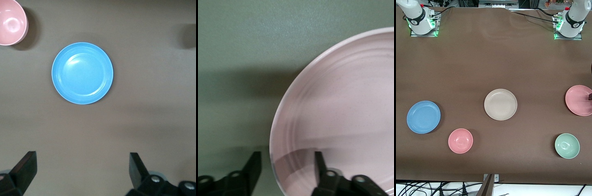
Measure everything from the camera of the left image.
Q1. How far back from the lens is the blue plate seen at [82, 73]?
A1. 52.8 cm

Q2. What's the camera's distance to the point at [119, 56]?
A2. 52.6 cm

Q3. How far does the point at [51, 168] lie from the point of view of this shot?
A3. 59.1 cm

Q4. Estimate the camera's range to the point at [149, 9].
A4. 50.3 cm

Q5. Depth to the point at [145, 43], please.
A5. 52.0 cm

